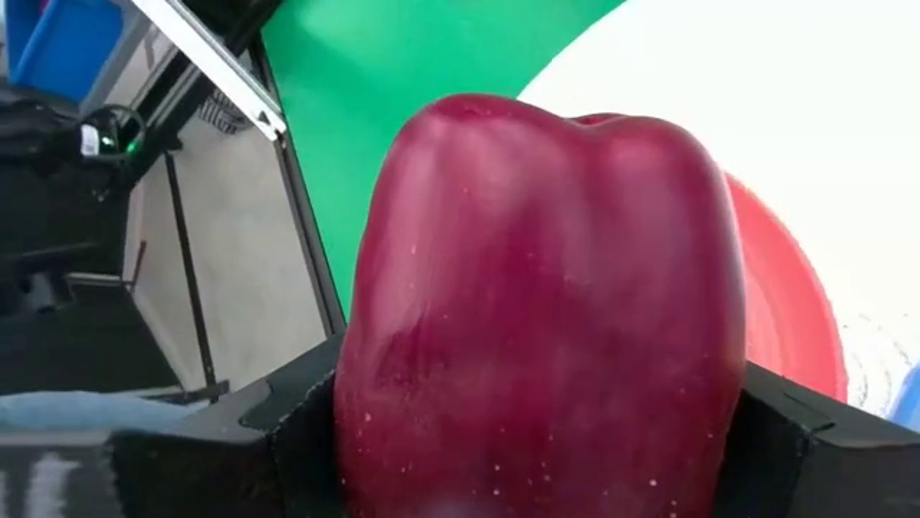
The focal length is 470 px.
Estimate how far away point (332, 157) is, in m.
0.341
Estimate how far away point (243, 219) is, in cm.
174.2
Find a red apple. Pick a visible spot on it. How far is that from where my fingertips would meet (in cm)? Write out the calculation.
Where the fingertips would meet: at (507, 340), depth ~ 10.9 cm
Red apple: at (541, 364), depth ~ 5.9 cm
Forward = object depth - fingertip depth = 5.9 - 10.9 = -5.0 cm
Right of the fingertips ~ -0.1 cm
Down from the fingertips ~ -0.5 cm
Distance = sqrt(forward**2 + right**2 + down**2) = sqrt((-5.0)**2 + (-0.1)**2 + (-0.5)**2) = 5.0 cm
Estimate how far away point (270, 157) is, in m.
1.702
